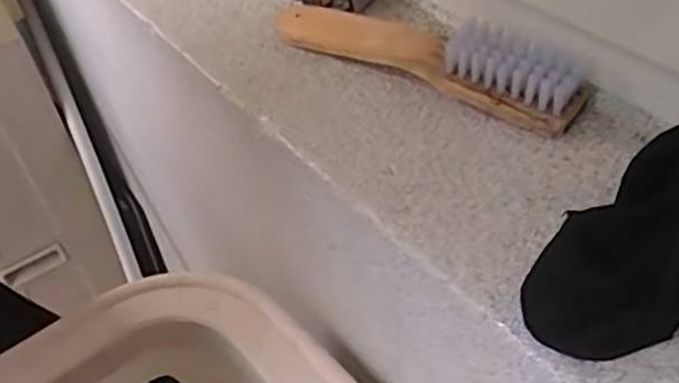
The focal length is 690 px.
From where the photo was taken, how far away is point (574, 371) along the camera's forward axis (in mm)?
270

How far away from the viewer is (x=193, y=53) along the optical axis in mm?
464

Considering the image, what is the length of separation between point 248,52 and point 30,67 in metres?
0.434

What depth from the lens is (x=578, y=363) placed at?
0.887 feet

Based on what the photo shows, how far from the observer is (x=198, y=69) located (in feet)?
1.502

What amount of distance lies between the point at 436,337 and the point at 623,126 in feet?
0.479

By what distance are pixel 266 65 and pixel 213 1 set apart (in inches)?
3.68

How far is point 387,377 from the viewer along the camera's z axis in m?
0.440

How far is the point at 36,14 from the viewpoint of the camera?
0.821 m

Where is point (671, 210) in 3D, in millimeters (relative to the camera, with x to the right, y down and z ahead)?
(131, 8, 276)

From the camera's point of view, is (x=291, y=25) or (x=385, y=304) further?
(x=291, y=25)

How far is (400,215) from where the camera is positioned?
342mm

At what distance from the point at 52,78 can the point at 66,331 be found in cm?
44.4

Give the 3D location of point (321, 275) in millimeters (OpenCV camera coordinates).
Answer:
(-12, 56, 459)

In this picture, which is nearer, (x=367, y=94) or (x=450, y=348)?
(x=450, y=348)

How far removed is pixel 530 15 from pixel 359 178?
13.1cm

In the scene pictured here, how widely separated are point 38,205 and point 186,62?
51.8 centimetres

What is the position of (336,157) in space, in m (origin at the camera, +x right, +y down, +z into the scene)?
(-0.002, -0.018, 0.377)

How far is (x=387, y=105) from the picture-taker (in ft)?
1.315

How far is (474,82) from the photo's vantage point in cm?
38.0

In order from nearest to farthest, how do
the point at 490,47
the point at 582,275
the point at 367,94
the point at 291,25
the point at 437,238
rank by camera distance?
the point at 582,275 < the point at 437,238 < the point at 490,47 < the point at 367,94 < the point at 291,25

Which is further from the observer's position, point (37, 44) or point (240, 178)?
point (37, 44)

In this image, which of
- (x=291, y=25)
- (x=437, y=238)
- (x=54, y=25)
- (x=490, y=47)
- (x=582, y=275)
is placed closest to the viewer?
(x=582, y=275)
